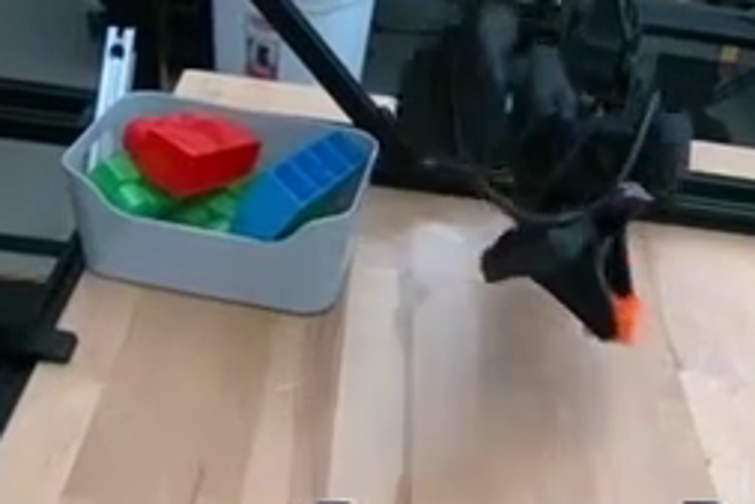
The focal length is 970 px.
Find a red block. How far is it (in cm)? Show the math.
Position in the image: (195, 147)
Opposite edges: (129, 156), (258, 156)
Size in pixels = 258 − 129 = 129 px
Real size ≈ 8.6 cm
Distance from the camera = focal length × real size ÷ size in pixels = 970 × 8.6 ÷ 129 = 64.7 cm
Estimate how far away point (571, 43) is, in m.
0.57
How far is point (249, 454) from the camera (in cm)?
55.5
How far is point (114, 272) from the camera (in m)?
0.66
